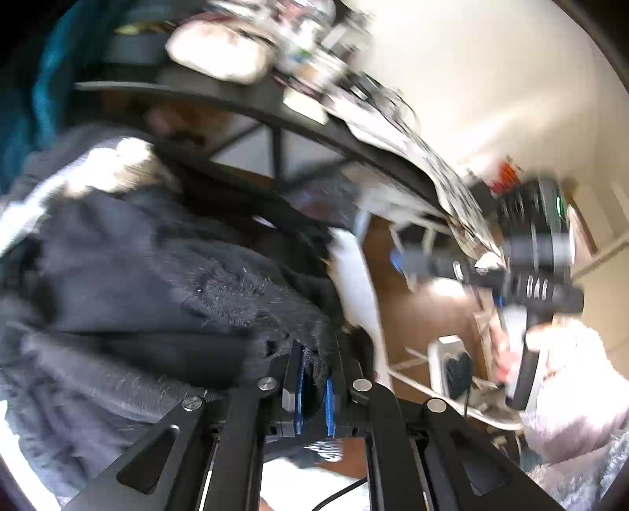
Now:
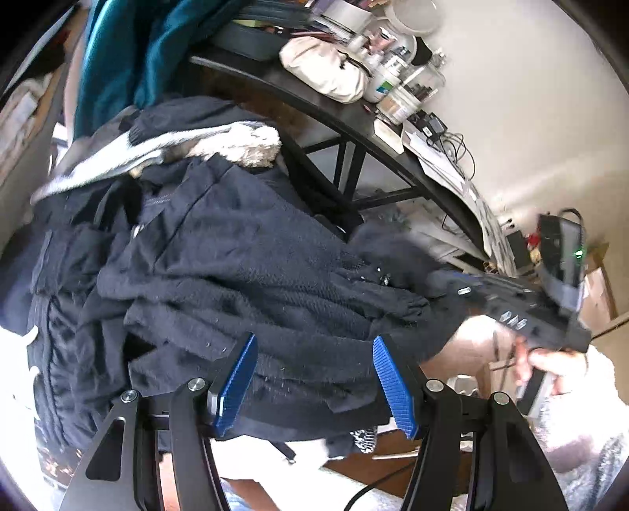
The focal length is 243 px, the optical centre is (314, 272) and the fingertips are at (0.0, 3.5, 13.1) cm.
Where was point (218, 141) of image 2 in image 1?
[84, 174]
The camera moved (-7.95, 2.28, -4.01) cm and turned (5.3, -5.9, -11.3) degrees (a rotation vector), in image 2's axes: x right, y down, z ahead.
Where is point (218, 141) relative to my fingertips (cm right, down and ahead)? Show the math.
Match in image 1: (84, 174)
Lens distortion: too large to triangulate
Estimated depth ≈ 19.9 cm
Right of the camera ≈ -9.4 cm
Down from the camera ≈ -12.8 cm
Offset = (right, down, depth) - fingertips = (-9.4, -12.8, 19.9) - (0.0, 3.5, 13.1) = (-9.4, -16.3, 6.8) cm
Would closing now pinch that exact spot? no
